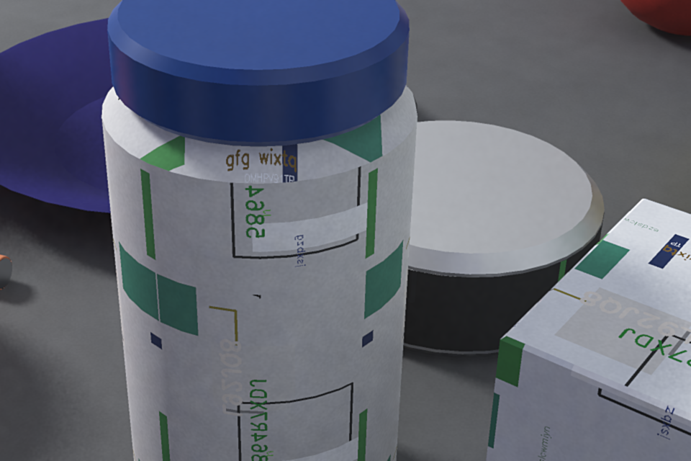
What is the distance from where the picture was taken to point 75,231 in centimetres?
39.6

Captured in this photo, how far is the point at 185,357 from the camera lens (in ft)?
0.795

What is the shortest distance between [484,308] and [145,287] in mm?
121

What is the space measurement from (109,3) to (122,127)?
1.135ft

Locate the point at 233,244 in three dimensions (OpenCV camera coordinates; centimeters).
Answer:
(-2.1, 0.3, 22.4)

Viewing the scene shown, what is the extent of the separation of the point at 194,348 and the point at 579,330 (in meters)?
0.074

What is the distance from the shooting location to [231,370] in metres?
0.240

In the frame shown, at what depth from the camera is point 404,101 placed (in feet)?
0.787

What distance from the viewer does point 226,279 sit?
0.229 metres

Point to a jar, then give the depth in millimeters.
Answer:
(261,225), 222 millimeters

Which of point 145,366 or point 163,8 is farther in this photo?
point 145,366

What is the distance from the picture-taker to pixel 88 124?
0.450 meters

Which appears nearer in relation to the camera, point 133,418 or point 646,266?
point 646,266

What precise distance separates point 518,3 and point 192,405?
368mm

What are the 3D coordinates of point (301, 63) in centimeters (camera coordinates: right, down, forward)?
(-0.8, -2.9, 21.3)

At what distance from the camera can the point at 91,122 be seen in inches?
17.78

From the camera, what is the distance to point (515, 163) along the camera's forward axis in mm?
369

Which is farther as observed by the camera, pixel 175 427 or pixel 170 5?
pixel 175 427
